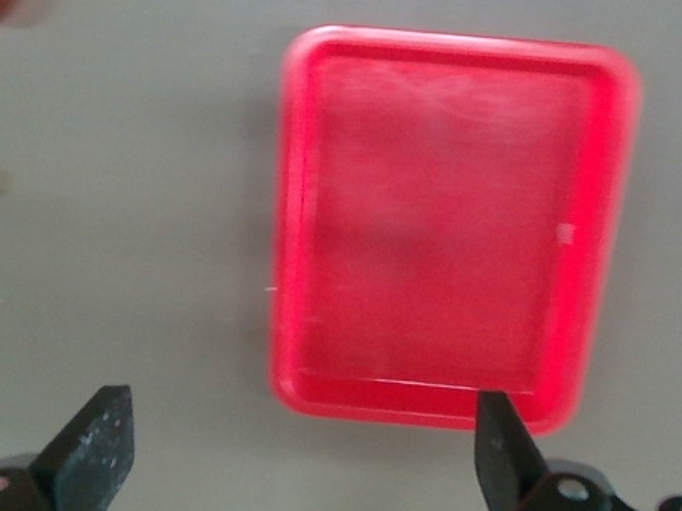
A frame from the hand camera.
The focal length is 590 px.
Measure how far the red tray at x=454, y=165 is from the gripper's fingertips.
Approx. 13.6 inches
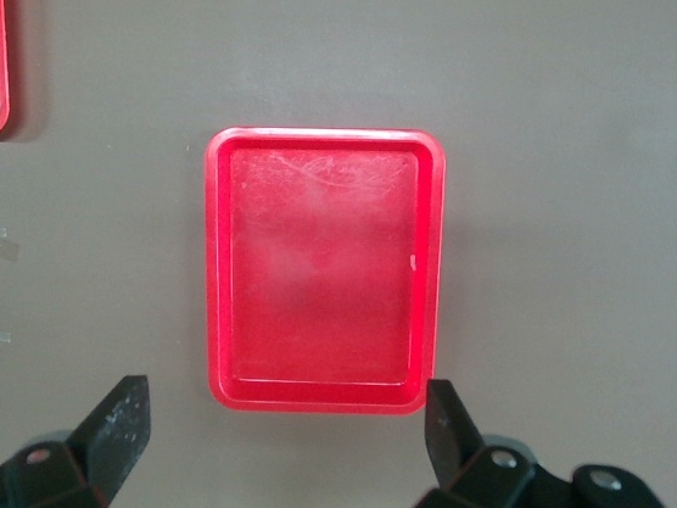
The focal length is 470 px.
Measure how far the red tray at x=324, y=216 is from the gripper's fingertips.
Approx. 15.7 inches
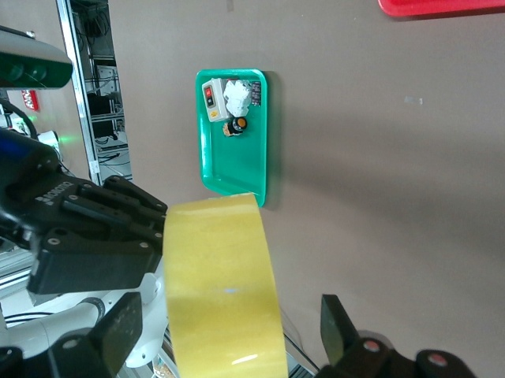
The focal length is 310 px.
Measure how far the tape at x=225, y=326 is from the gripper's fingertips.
Approx. 0.5 inches
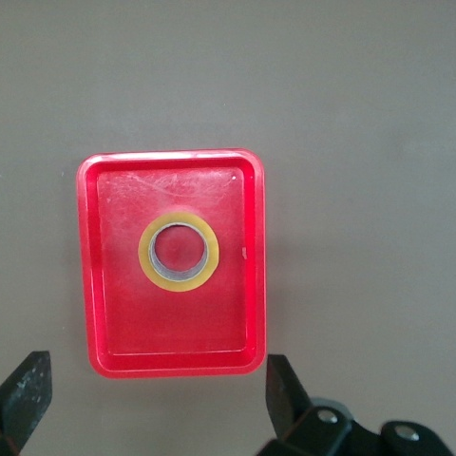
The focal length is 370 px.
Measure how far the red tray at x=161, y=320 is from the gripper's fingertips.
Approx. 16.4 inches
